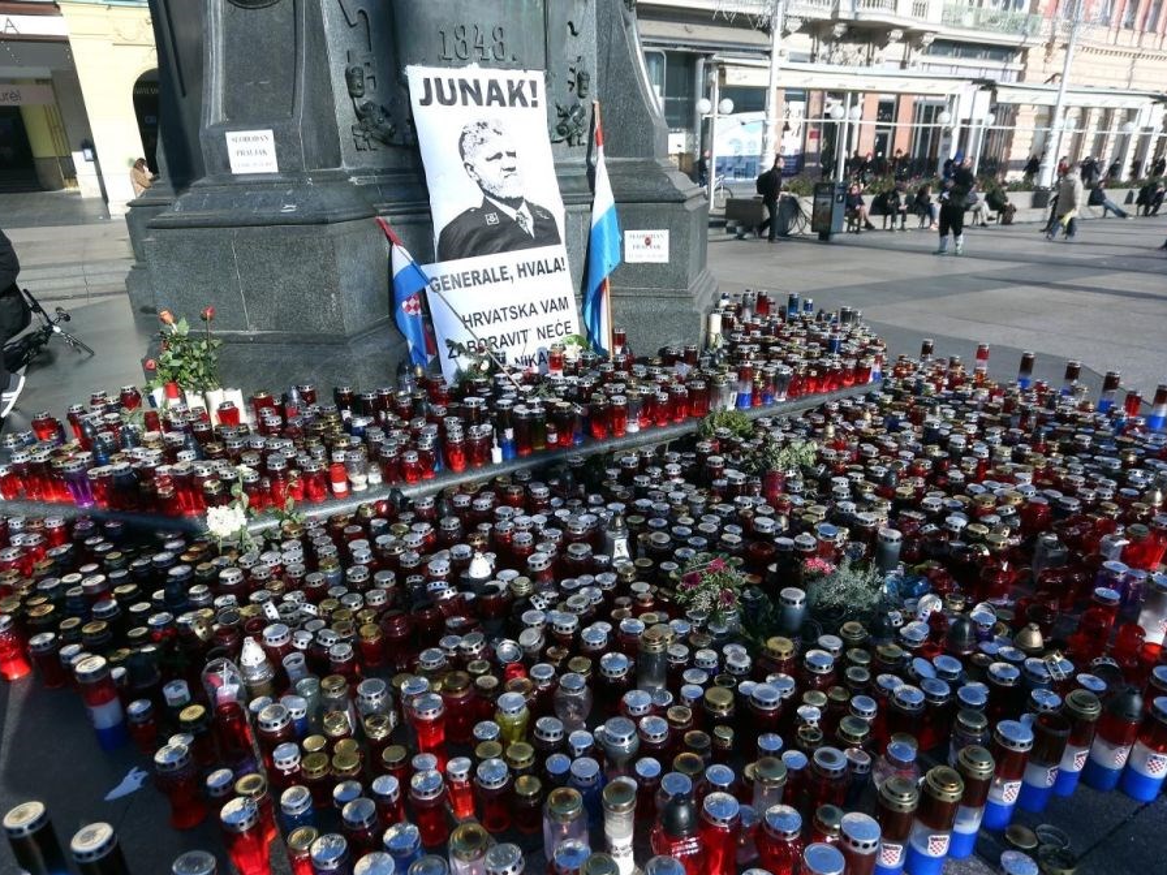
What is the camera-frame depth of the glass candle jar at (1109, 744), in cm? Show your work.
Edges: (1130, 686), (1099, 790)
Physical size across the view ≈ 41.7 cm
Size in pixels = √((1130 − 1099)² + (790 − 686)²) = 109 px
Focal length ≈ 770 px
Depth = focal length × physical size ÷ size in pixels = 770 × 41.7 ÷ 109 = 294.6 cm
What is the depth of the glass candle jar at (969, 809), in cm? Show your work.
Edges: (977, 745), (968, 857)
Physical size across the view ≈ 38.6 cm
Size in pixels = √((977 − 968)² + (857 − 745)²) = 112 px
Depth = focal length × physical size ÷ size in pixels = 770 × 38.6 ÷ 112 = 265.4 cm
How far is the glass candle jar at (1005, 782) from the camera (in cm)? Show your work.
Edges: (1015, 719), (999, 832)
Physical size across the view ≈ 40.4 cm
Size in pixels = √((1015 − 999)² + (832 − 719)²) = 114 px
Depth = focal length × physical size ÷ size in pixels = 770 × 40.4 ÷ 114 = 272.9 cm
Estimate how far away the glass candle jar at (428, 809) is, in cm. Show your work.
Edges: (424, 769), (431, 849)
Physical size across the view ≈ 27.7 cm
Size in pixels = √((431 − 424)² + (849 − 769)²) = 80 px
Depth = focal length × physical size ÷ size in pixels = 770 × 27.7 ÷ 80 = 266.6 cm
